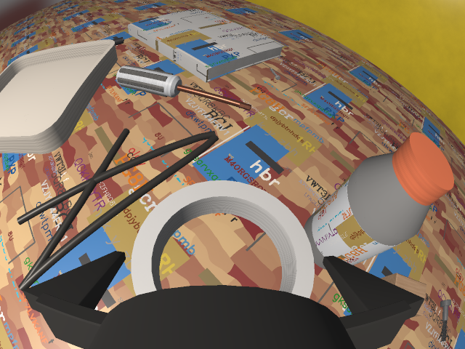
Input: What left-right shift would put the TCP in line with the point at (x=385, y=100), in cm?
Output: right: 24.6
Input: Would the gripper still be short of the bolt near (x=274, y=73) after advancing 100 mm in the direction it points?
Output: yes
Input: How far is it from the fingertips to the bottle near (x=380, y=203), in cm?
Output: 7.5
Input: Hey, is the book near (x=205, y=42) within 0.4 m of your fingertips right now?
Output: yes
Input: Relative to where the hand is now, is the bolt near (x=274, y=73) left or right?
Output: right
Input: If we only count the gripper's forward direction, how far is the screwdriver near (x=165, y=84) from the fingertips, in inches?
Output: 4.6
